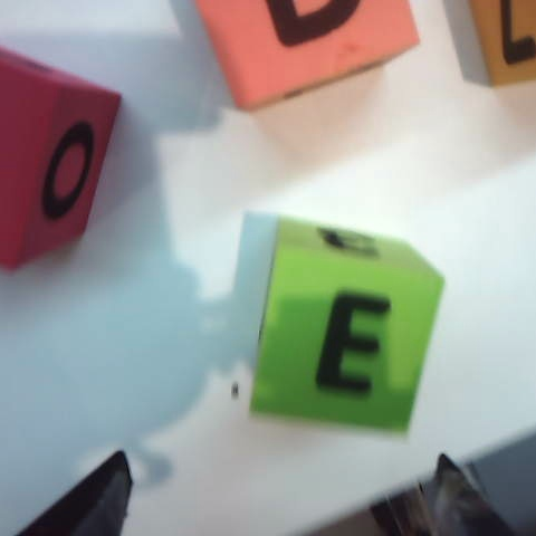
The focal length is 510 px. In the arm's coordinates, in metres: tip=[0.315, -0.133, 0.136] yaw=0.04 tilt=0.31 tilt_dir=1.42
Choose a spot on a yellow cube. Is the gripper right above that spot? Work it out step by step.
Yellow cube: at (533, 38)
Where the gripper would land: (287, 364)
Gap right in the image ~ 0.069 m
Gap up in the image ~ 0.092 m
Image right, in the arm's axes = (cos(yaw), sin(yaw)) = (cos(0.04), sin(0.04)) = (0.999, 0.040)
Image up, in the arm's axes = (-sin(yaw), cos(yaw)) = (-0.040, 0.999)
Move = gap right * image right + gap up * image up = 0.069 * (0.999, 0.040) + 0.092 * (-0.040, 0.999) = (0.065, 0.095) m
Goal = tip + move = (0.315, -0.133) + (0.065, 0.095) = (0.380, -0.038) m
Length of the move = sqrt(0.065**2 + 0.095**2) = 0.115 m
Lined up (within 0.02 m)? 0.115 >= 0.02, so no
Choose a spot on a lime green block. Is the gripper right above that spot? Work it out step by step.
Lime green block: at (354, 298)
Where the gripper would land: (287, 364)
Gap right in the image ~ 0.020 m
Gap up in the image ~ 0.019 m
Image right, in the arm's axes = (cos(yaw), sin(yaw)) = (cos(0.04), sin(0.04)) = (0.999, 0.040)
Image up, in the arm's axes = (-sin(yaw), cos(yaw)) = (-0.040, 0.999)
Move = gap right * image right + gap up * image up = 0.020 * (0.999, 0.040) + 0.019 * (-0.040, 0.999) = (0.019, 0.020) m
Goal = tip + move = (0.315, -0.133) + (0.019, 0.020) = (0.334, -0.113) m
Length of the move = sqrt(0.019**2 + 0.020**2) = 0.028 m
Lined up (within 0.02 m)? 0.028 >= 0.02, so no
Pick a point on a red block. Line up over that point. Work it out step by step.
Red block: at (38, 123)
Where the gripper would land: (287, 364)
Gap right in the image ~ -0.061 m
Gap up in the image ~ 0.065 m
Image right, in the arm's axes = (cos(yaw), sin(yaw)) = (cos(0.04), sin(0.04)) = (0.999, 0.040)
Image up, in the arm's axes = (-sin(yaw), cos(yaw)) = (-0.040, 0.999)
Move = gap right * image right + gap up * image up = -0.061 * (0.999, 0.040) + 0.065 * (-0.040, 0.999) = (-0.064, 0.062) m
Goal = tip + move = (0.315, -0.133) + (-0.064, 0.062) = (0.251, -0.071) m
Length of the move = sqrt((-0.064)**2 + 0.062**2) = 0.089 m
Lined up before moving (within 0.02 m)? 0.089 >= 0.02, so no
